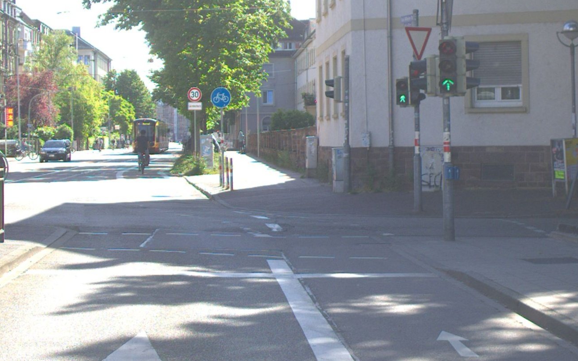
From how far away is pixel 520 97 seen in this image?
118 ft

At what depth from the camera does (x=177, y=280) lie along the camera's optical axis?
1675cm

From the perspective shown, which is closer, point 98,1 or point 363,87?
point 363,87

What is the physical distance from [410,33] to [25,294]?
22.4 metres

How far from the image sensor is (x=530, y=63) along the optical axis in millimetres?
35440

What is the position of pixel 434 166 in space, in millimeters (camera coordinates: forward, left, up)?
(35707, -3379, 317)

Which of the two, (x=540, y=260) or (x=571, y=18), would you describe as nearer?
(x=540, y=260)

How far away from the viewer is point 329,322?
13.0m

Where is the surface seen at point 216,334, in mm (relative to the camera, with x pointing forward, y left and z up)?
(12068, 576, -1211)

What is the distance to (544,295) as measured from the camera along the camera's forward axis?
14.4 metres

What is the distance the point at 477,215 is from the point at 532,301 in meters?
16.7

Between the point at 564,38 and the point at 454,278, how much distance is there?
18.8 metres

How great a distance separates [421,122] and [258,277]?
19423 mm

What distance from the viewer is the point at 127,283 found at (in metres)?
16.1

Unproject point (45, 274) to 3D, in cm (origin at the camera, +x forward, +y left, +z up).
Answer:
(1715, 274, -105)

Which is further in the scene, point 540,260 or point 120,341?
point 540,260

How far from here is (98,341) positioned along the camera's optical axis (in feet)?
37.9

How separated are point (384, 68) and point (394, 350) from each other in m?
25.5

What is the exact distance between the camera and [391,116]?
3640cm

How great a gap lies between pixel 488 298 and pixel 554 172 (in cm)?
2046

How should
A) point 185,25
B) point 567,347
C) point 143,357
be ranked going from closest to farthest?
point 143,357 < point 567,347 < point 185,25

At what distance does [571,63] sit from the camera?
34922 mm

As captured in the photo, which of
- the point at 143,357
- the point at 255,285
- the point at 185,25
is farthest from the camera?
the point at 185,25
